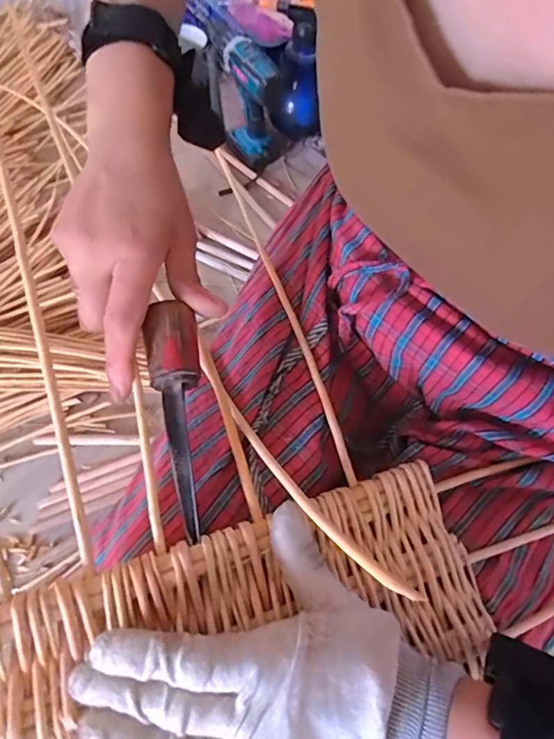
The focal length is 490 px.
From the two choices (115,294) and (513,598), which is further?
(513,598)

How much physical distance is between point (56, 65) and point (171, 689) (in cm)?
125.7

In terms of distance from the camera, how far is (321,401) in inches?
13.76

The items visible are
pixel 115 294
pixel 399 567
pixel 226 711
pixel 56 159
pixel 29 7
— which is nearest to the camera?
pixel 226 711

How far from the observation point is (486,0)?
0.18 m

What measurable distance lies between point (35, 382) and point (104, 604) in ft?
2.00

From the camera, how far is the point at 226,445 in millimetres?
324

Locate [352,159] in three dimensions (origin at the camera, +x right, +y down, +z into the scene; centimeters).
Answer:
(4.1, -11.5, 26.6)

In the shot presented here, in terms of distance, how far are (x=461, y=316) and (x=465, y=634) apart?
0.21 m

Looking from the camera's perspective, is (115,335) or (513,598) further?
(513,598)

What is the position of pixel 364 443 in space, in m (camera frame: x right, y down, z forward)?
(0.074, 0.063, 0.412)

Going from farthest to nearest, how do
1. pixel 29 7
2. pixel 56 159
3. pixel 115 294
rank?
pixel 29 7 → pixel 56 159 → pixel 115 294

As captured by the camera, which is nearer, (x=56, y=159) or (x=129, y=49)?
(x=129, y=49)

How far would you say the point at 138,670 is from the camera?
0.762 feet

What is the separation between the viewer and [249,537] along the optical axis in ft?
0.94

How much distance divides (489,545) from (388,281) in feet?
0.66

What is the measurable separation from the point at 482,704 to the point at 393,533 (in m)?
0.10

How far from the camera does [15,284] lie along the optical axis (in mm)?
814

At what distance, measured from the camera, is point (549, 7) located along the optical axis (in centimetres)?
16.4

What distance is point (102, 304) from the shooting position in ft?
0.97

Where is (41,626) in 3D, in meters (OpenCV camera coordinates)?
(-0.121, 0.132, 0.251)

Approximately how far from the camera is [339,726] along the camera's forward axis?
237mm
